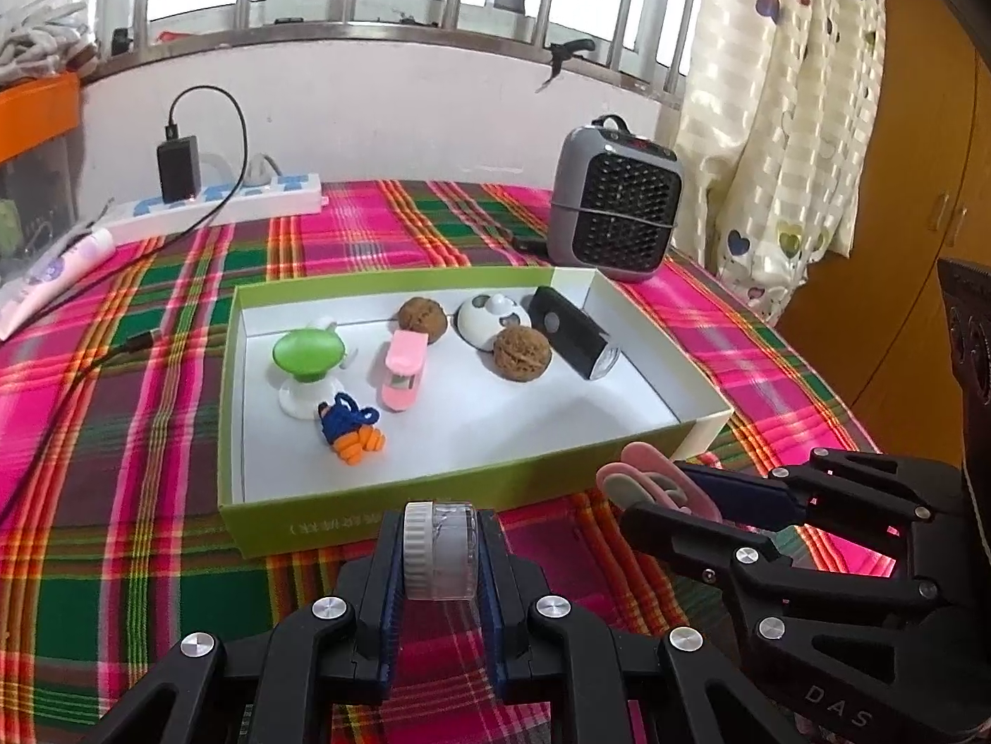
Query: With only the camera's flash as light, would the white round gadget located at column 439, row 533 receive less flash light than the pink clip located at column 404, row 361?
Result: no
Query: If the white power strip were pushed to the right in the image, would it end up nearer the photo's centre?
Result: yes
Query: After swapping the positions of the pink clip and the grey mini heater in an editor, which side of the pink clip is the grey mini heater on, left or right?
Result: left
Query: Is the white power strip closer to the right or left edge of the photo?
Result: left
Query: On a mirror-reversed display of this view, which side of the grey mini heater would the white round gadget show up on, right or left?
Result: right
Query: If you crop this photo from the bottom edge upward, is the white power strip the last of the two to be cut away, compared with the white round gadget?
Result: yes
